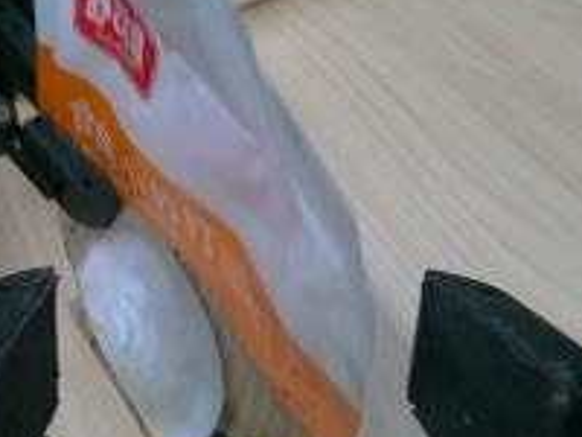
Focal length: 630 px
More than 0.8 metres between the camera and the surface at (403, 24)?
No
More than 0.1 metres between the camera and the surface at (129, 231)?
Yes
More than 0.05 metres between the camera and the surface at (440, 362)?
Yes
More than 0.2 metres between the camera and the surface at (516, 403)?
No
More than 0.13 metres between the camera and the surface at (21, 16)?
Yes
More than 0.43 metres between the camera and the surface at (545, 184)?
No
